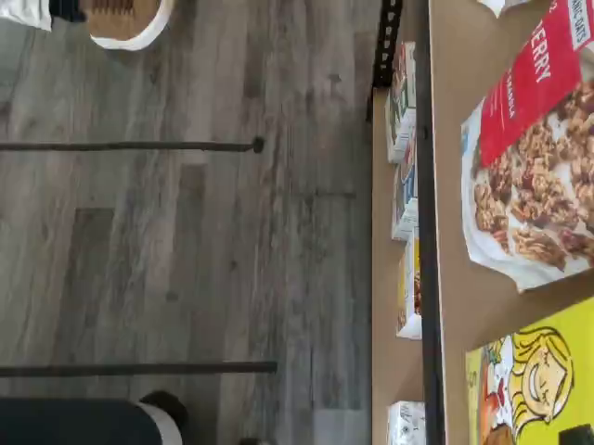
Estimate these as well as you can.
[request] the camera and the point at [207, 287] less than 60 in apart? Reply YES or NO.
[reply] YES
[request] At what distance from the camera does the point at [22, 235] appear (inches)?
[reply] 44.9 in
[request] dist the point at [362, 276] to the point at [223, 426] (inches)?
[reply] 14.7 in
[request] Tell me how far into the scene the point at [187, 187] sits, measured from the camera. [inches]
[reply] 45.0 in
